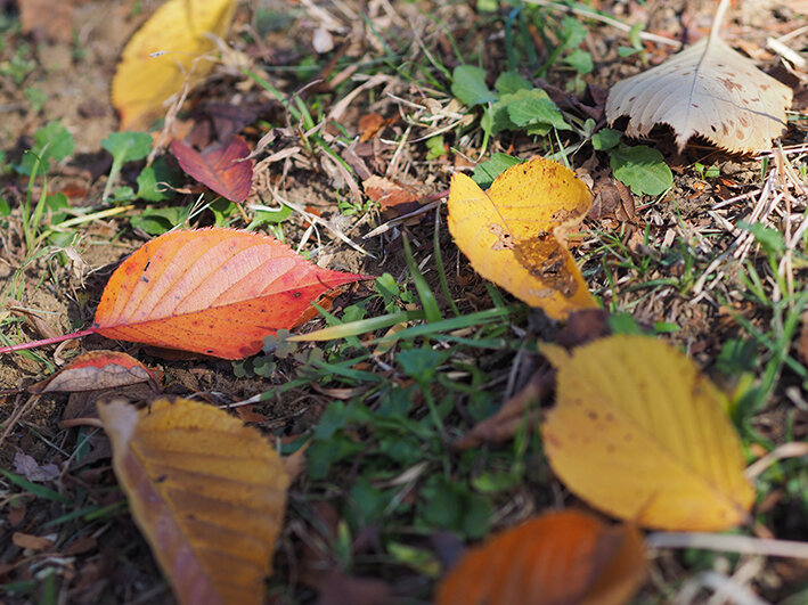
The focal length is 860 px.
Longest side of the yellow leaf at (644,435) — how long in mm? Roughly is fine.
~73mm
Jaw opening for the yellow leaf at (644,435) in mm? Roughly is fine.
~47mm
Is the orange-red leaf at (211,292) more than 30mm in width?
Yes
